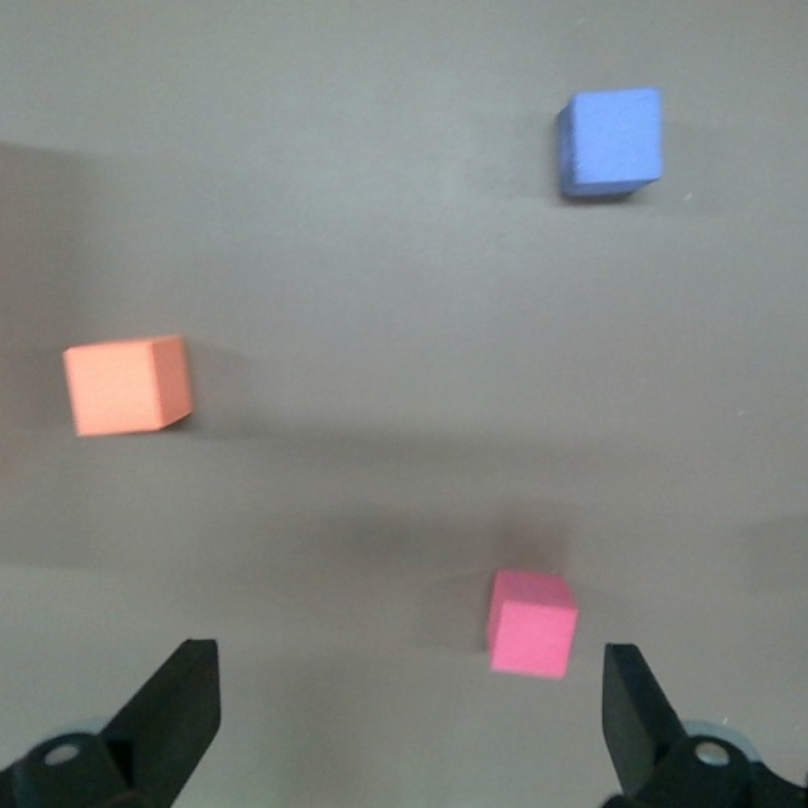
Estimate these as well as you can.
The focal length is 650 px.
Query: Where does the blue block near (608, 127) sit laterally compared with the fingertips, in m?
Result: 0.112 to the right
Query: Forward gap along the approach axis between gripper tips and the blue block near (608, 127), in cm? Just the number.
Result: 28.9
